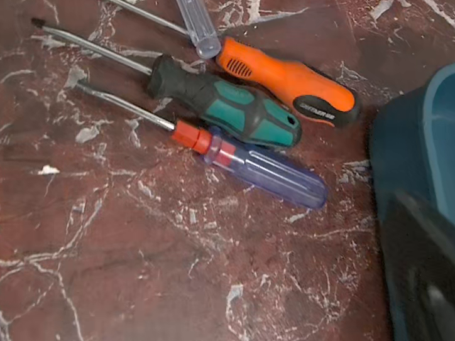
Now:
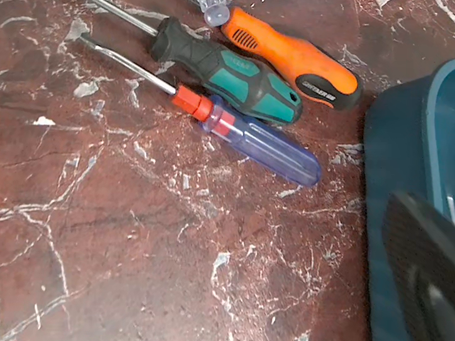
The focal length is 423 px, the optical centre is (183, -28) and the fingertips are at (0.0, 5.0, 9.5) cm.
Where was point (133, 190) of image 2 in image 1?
[140, 229]
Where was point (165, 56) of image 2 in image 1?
[161, 94]
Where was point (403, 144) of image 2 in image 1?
[405, 156]
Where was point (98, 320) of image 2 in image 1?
out of view
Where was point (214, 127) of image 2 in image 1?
[215, 159]
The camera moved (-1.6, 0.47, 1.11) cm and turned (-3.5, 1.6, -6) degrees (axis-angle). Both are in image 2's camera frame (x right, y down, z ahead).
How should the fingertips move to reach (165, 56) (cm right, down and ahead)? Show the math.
In image 1: (161, 94)
Lens distortion: small
Without the rotation = (161, 94) rotated by (3.5, -1.6, 6) degrees = (138, 63)
Disparity in x = 138 - 165 = -27 px
Pixels from centre = 138 - 183 = -45 px
Depth = (focal length · move right - pixels from centre · move ahead) / disparity = (423 · (-1.6) - (-45) · 1.11) / (-27) = (-676.8 - (-49.95)) / (-27) = -626.85 / (-27) = 23.2 cm
Right of the camera ≈ -1.0 cm
Down from the camera ≈ 4.4 cm
From the fingertips = (right, down, depth) - fingertips = (-1.0, 4.4, 23.2) - (0.0, 5.0, 9.5) = (-1.0, -0.6, 13.7) cm
Is that point where the fingertips would close? no
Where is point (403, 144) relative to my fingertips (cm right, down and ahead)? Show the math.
In image 1: (405, 156)
Lens distortion: small
Without the rotation = (405, 156) rotated by (3.5, -1.6, 6) degrees = (367, 144)
Disparity in x = 367 - 403 = -36 px
Pixels from centre = 367 - 183 = 184 px
Depth = (focal length · move right - pixels from centre · move ahead) / disparity = (423 · (-1.6) - 184 · 1.11) / (-36) = (-676.8 - 204.24) / (-36) = -881.04 / (-36) = 24.5 cm
Right of the camera ≈ 12.8 cm
Down from the camera ≈ 9.4 cm
From the fingertips = (right, down, depth) - fingertips = (12.8, 9.4, 24.5) - (0.0, 5.0, 9.5) = (12.8, 4.4, 15.0) cm
Is that point where the fingertips would close? no
